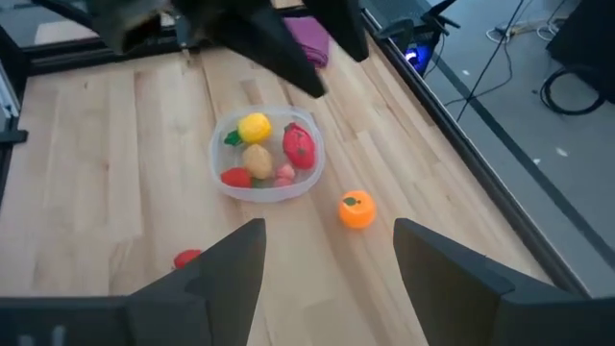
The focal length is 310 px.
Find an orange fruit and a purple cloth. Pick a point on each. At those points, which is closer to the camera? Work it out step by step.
Orange fruit: pixel (357, 209), depth ~ 43.1 cm
Purple cloth: pixel (312, 38), depth ~ 65.8 cm
Comparison: 43.1 < 65.8
Answer: orange fruit
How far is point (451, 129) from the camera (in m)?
0.563
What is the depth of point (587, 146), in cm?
166.2
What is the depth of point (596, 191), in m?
1.511
